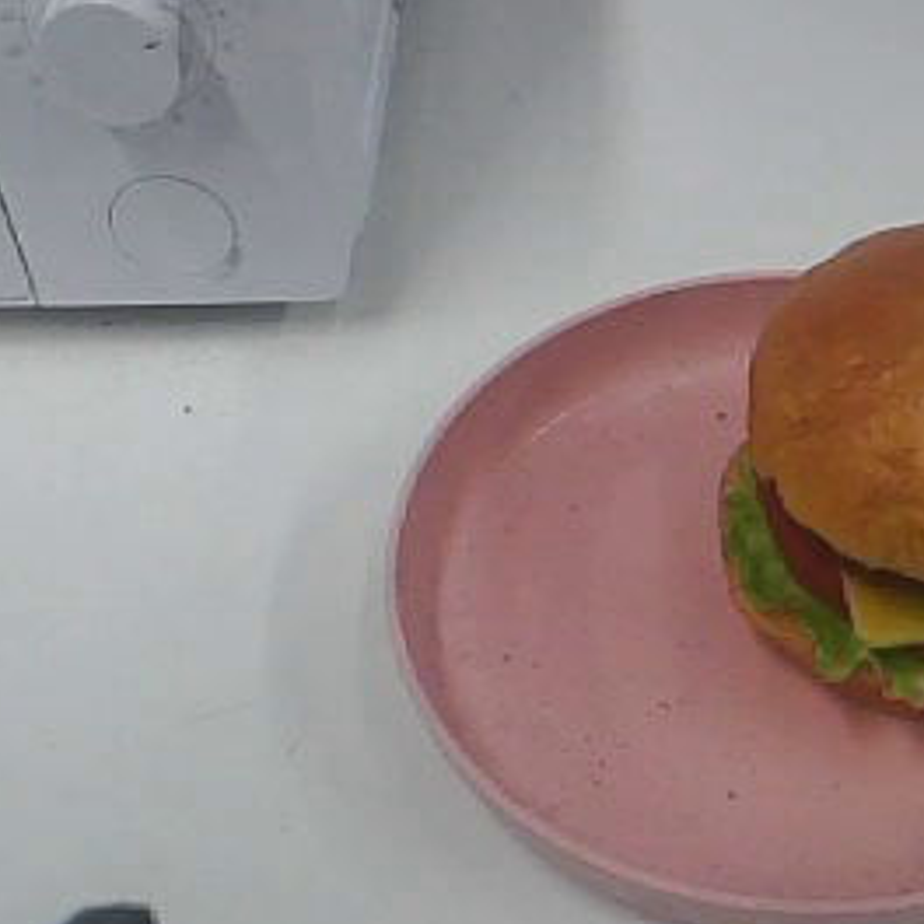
required jaw opening for the round button at 173,225	3 cm
range to the pink plate	45 cm
